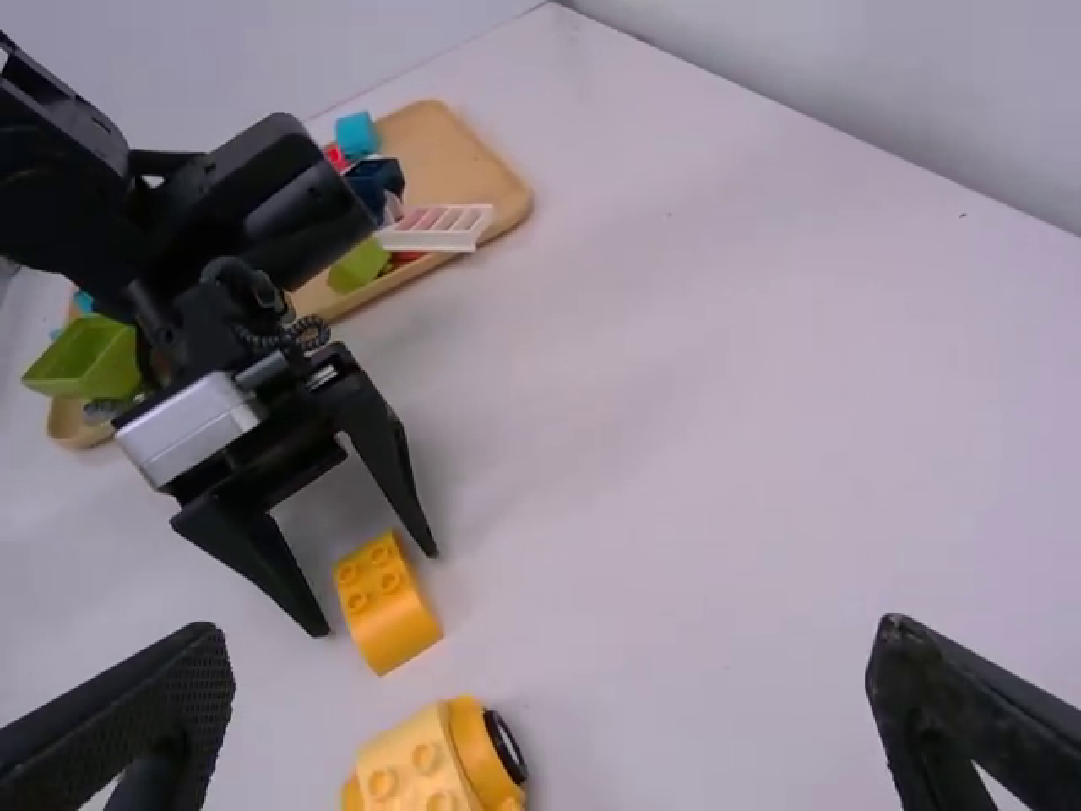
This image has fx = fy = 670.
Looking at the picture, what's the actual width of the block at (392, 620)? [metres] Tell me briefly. Width-wise, the block at (392, 620) comes in at 0.033 metres.
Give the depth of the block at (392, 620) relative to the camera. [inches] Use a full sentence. From the viewpoint of this photo, the block at (392, 620) is 10.8 inches away.
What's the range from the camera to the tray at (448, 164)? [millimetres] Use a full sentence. The distance from the camera to the tray at (448, 164) is 562 millimetres.
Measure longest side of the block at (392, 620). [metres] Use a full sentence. The actual length of the block at (392, 620) is close to 0.053 metres.
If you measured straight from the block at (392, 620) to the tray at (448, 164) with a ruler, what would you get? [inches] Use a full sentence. The actual distance between the block at (392, 620) and the tray at (448, 164) is close to 16.3 inches.
